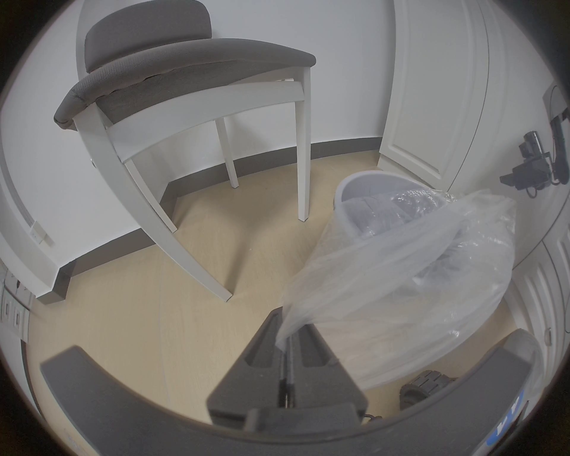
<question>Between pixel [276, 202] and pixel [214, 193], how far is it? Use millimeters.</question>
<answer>around 306 millimeters</answer>
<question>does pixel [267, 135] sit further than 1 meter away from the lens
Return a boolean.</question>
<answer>false</answer>
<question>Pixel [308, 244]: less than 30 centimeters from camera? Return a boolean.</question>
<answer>false</answer>
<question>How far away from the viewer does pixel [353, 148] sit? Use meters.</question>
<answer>around 0.847 meters</answer>
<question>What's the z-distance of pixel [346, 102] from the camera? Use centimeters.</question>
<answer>around 62.8 centimeters</answer>
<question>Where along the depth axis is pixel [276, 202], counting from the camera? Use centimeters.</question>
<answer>around 57.8 centimeters</answer>
